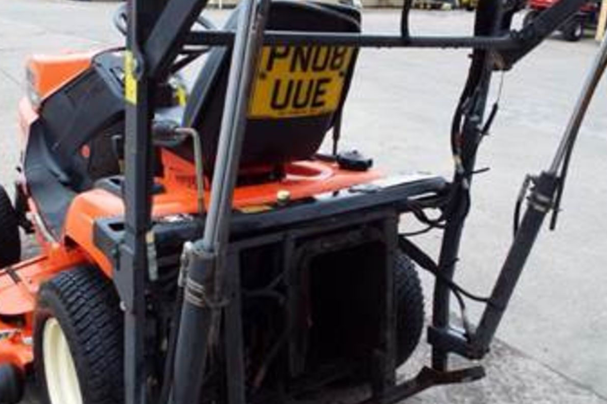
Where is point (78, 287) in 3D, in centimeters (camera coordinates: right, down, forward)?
(-67, 25, 217)

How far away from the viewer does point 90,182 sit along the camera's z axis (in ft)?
10.00

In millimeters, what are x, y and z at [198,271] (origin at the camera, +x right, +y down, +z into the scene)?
(-233, 155, 1597)

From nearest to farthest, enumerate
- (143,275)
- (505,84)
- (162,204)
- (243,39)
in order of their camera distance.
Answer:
(243,39) → (143,275) → (162,204) → (505,84)

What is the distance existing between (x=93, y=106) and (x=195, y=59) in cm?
70

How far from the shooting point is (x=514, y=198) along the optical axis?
16.7ft

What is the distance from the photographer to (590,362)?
3.02 metres

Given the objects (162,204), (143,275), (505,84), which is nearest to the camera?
(143,275)

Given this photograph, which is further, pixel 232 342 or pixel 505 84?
pixel 505 84

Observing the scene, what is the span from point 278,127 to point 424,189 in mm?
570

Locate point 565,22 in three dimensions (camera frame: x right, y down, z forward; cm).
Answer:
(79, -54, 208)

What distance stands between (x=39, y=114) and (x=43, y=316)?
1.44m

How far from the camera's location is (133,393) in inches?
74.9

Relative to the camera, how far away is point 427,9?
26.3 m

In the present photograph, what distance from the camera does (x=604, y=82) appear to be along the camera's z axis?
1023 centimetres

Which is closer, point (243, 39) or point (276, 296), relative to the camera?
point (243, 39)

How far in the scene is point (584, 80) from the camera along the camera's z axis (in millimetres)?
2162

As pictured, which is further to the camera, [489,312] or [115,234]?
[489,312]

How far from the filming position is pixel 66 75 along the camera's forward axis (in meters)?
3.40

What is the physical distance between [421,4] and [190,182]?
977 inches

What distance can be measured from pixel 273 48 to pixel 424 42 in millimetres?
412

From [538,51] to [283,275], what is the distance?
44.6ft

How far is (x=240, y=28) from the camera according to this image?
143 cm
